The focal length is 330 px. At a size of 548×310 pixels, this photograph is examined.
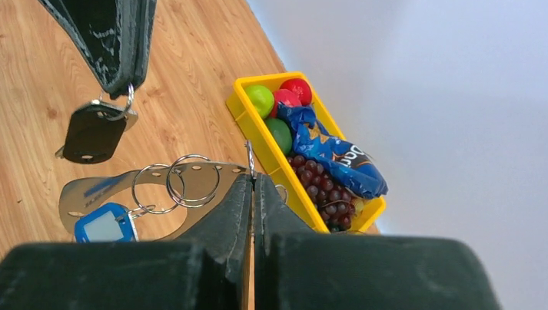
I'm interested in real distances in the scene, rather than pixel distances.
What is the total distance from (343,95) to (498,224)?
1.360 ft

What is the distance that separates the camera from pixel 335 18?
0.795m

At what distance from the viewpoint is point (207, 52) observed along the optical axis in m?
0.697

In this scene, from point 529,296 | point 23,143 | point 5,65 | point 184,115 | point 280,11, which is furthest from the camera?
point 280,11

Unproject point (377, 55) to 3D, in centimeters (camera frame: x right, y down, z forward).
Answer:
(23.4, -22.6, 75.4)

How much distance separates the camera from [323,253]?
0.111ft

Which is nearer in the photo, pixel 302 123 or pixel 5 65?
pixel 5 65

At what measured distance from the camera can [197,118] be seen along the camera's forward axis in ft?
1.933

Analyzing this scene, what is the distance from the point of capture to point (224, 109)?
648mm

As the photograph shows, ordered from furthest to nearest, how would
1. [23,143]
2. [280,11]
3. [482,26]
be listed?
[280,11] > [482,26] > [23,143]

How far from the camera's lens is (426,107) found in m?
0.715

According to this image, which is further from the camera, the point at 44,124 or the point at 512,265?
the point at 512,265

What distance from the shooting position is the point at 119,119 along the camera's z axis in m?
0.132

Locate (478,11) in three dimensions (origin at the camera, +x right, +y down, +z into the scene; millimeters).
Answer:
(383, -271, 630)

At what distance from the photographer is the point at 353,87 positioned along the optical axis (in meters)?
0.801

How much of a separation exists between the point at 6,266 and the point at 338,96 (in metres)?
0.832

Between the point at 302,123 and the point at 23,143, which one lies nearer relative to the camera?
the point at 23,143

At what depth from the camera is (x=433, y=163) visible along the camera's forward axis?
0.728 meters

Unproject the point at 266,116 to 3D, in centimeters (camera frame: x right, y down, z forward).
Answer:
(-1.6, -7.7, 64.8)

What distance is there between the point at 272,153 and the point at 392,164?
12.97 inches

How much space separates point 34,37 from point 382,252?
57.9 cm

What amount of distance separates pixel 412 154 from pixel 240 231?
2.422 feet

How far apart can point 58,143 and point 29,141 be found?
3.2cm
